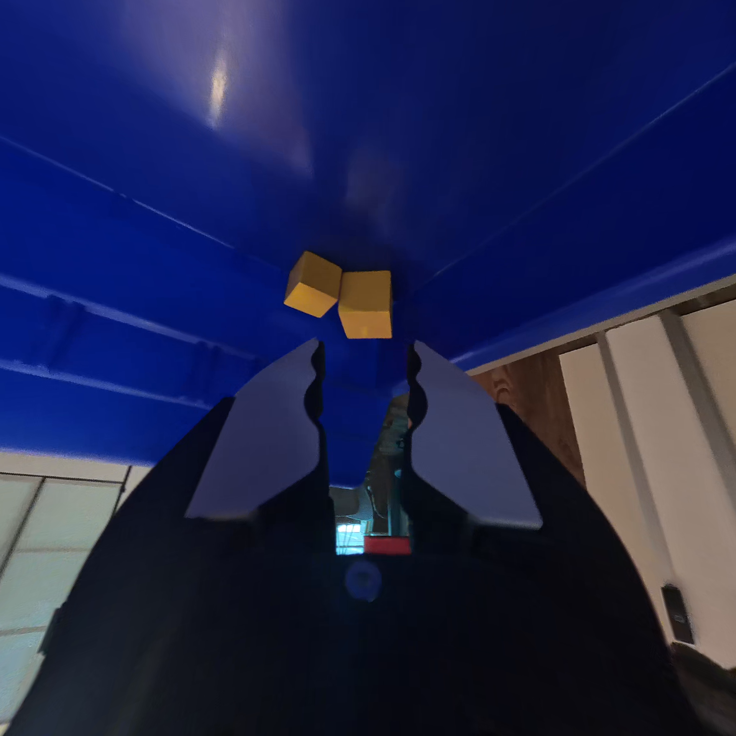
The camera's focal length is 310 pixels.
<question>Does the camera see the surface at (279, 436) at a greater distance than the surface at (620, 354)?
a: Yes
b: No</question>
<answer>b</answer>
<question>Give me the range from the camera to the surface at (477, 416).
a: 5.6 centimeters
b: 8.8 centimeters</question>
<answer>b</answer>
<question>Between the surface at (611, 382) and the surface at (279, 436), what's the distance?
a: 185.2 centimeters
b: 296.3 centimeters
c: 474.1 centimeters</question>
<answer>a</answer>
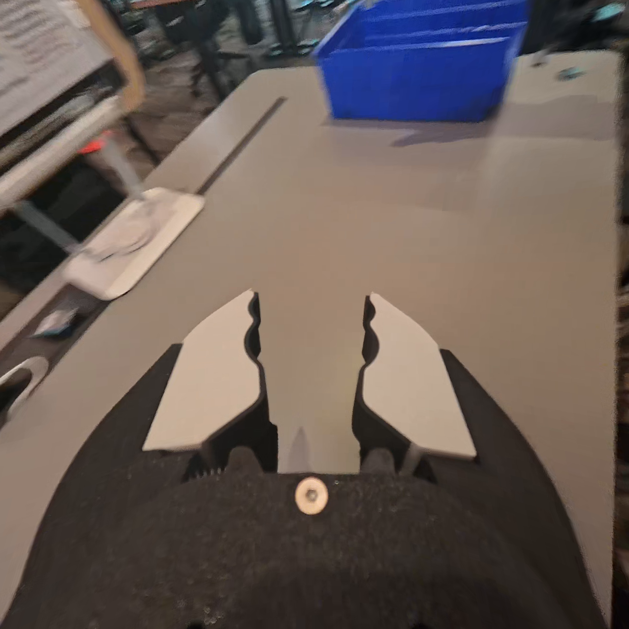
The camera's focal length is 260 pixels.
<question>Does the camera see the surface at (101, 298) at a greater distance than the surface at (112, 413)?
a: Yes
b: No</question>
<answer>a</answer>
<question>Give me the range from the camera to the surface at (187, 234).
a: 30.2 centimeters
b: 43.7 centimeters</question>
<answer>b</answer>
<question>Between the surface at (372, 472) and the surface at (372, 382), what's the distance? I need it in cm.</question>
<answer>2.6 centimeters</answer>
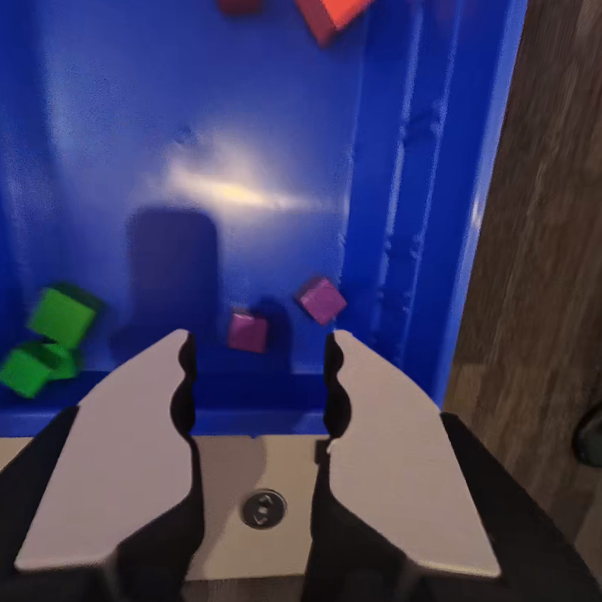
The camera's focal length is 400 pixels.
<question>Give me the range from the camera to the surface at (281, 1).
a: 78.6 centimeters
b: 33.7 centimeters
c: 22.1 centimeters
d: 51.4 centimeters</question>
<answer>c</answer>
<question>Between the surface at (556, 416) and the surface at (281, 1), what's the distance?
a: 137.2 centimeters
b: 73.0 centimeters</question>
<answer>a</answer>
